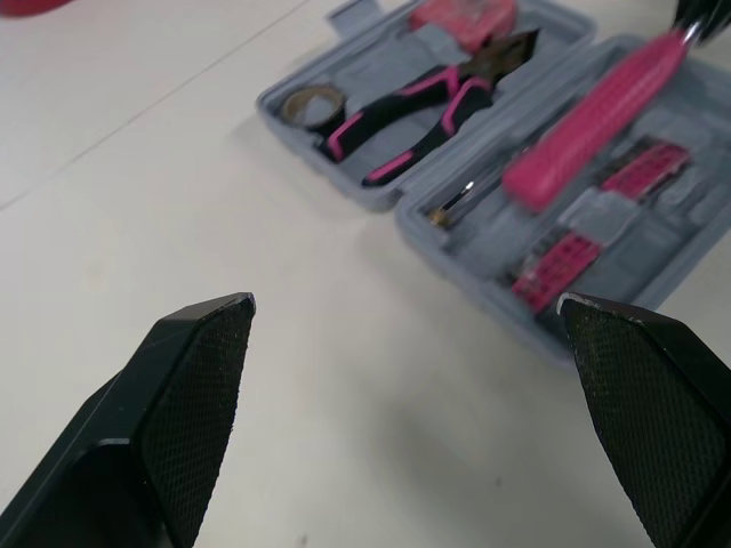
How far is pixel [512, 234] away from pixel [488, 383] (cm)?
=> 7.5
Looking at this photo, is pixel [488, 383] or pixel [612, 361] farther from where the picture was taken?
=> pixel [488, 383]
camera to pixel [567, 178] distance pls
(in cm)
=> 20.1
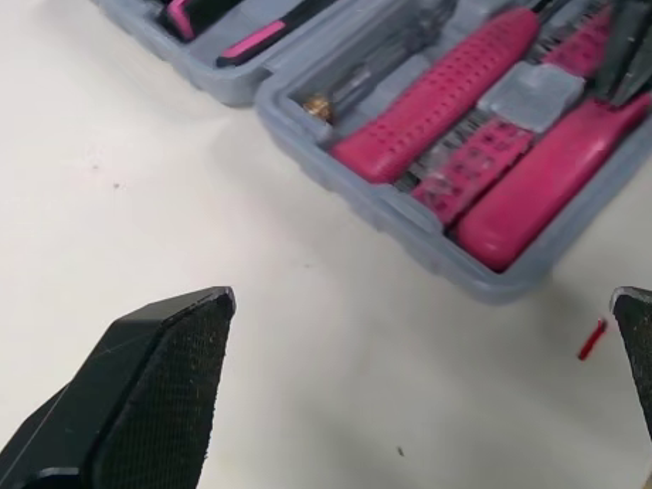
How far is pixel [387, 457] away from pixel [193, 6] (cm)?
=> 19.4
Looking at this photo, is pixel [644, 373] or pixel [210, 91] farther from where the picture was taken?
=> pixel [210, 91]
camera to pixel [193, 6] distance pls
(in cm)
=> 24.0
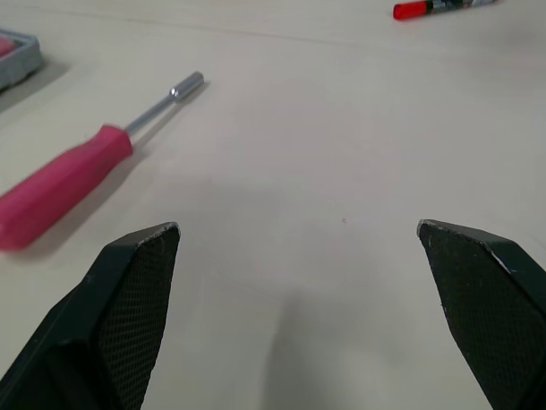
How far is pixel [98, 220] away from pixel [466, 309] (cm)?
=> 14.6
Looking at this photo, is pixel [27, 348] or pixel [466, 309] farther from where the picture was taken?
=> pixel [466, 309]
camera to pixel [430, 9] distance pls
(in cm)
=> 33.2
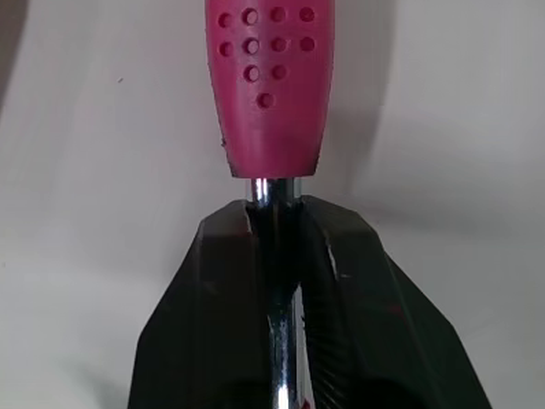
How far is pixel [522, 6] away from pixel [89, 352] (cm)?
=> 10.6
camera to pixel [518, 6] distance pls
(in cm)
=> 10.0
